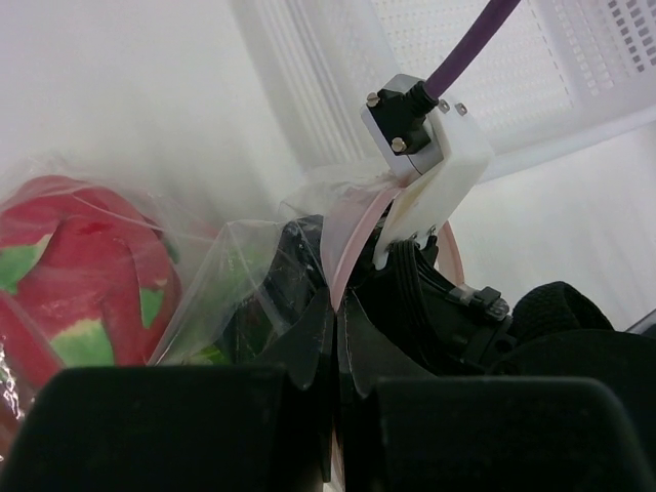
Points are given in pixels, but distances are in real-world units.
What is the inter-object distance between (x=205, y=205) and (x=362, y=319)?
8.62 inches

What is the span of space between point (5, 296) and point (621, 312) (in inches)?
20.50

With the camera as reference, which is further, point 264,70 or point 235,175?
point 264,70

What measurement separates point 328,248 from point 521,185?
0.33 metres

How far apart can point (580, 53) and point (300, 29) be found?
1.060 ft

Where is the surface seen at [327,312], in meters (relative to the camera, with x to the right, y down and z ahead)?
(-0.002, 0.019, 0.116)

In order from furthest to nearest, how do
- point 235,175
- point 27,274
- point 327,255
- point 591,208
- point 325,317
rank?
point 591,208 > point 235,175 > point 27,274 > point 327,255 > point 325,317

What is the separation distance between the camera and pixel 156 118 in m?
0.29

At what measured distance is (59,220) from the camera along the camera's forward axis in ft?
0.66

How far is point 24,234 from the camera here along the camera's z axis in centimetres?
19.0

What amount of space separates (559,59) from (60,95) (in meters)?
0.49

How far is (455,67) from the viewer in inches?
5.28

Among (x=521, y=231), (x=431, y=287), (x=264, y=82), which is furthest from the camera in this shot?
(x=521, y=231)

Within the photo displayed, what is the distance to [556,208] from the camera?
0.42 meters

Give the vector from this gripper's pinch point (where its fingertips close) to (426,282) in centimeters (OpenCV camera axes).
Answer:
(3.7, -0.5, 1.2)

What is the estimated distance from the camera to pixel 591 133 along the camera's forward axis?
30.5 centimetres

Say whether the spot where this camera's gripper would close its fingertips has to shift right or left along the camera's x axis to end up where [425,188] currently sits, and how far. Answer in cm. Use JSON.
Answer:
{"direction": "right", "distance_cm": 3.3}

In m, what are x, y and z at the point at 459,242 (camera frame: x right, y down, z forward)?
(0.116, -0.004, 0.368)

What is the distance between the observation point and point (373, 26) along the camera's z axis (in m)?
0.25

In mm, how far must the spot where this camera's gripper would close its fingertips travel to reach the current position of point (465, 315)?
52

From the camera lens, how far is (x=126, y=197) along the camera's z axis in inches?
10.97

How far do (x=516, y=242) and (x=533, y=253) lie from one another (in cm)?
2.4

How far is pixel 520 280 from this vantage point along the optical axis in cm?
38.5

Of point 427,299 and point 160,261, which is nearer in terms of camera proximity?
point 427,299

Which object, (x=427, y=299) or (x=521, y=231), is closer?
(x=427, y=299)

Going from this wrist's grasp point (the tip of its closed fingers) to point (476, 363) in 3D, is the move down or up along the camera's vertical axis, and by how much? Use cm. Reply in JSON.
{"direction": "down", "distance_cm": 2.2}

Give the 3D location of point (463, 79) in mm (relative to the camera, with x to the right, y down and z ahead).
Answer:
(131, -168, 399)
